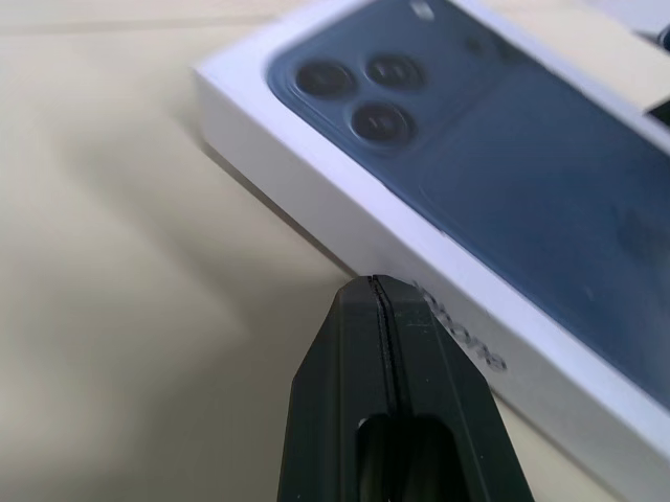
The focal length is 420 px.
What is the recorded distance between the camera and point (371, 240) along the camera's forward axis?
90 mm

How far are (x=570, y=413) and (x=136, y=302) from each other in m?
0.10

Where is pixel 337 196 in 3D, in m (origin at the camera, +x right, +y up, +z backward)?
(0.000, 0.012, -0.089)

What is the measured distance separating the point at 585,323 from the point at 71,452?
4.07 inches

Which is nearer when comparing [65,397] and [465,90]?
[65,397]

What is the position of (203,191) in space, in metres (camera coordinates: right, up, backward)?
(-0.037, 0.017, -0.116)

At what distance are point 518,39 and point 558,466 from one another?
0.12 meters

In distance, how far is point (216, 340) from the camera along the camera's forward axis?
0.09 metres

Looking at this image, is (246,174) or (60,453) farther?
(246,174)

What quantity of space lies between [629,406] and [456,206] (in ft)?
0.17

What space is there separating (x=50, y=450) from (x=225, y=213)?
6.5 centimetres

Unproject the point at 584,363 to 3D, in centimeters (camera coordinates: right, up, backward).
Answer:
(4.9, -2.2, -8.0)

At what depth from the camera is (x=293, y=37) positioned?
10.7 cm

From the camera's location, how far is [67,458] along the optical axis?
0.07 meters

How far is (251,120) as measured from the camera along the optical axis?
0.09 metres

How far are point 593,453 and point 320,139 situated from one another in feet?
0.30

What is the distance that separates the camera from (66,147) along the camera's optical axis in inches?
4.43

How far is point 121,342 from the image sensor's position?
0.285 ft

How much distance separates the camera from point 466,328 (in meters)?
0.09

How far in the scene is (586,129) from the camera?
0.12m
